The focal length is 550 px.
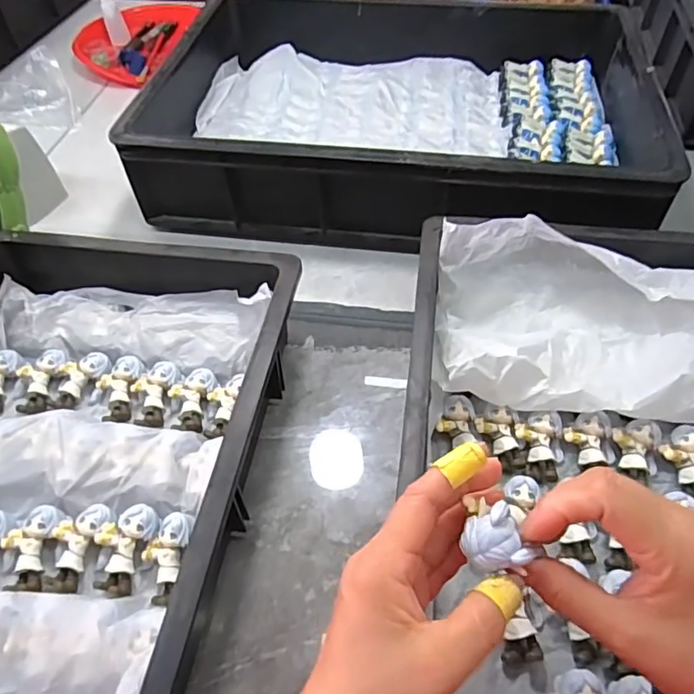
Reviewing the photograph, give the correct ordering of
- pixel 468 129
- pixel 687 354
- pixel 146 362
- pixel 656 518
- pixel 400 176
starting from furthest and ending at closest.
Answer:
pixel 468 129
pixel 400 176
pixel 146 362
pixel 687 354
pixel 656 518

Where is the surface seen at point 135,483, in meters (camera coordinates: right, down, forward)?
(-0.162, 0.105, 0.420)

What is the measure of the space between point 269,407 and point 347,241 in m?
0.235

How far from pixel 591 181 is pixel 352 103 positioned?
36.4 centimetres

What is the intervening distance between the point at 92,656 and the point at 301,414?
0.235 m

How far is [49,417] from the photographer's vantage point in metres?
0.454

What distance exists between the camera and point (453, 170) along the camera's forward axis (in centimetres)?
53.6

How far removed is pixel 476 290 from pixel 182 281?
0.276 m

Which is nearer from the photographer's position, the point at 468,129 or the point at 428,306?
the point at 428,306

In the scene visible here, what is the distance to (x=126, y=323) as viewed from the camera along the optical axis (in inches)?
20.63

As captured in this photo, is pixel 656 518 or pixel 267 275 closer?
pixel 656 518

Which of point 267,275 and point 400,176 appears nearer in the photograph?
point 267,275

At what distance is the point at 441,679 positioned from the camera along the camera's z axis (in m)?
0.214

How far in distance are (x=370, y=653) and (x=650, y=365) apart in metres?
0.359

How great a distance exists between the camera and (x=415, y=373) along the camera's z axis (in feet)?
1.340

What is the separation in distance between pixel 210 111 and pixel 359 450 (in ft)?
1.763

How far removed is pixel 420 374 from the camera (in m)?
0.406

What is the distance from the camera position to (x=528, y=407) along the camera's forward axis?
0.449 m

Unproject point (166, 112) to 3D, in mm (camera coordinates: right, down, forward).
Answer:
(-204, -265, 630)

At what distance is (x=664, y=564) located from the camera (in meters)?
0.221

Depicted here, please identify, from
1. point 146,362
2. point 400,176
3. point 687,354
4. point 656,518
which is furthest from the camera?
point 400,176

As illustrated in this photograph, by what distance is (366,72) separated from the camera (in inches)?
31.35

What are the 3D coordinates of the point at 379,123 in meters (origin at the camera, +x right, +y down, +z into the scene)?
(0.044, -0.296, 0.730)
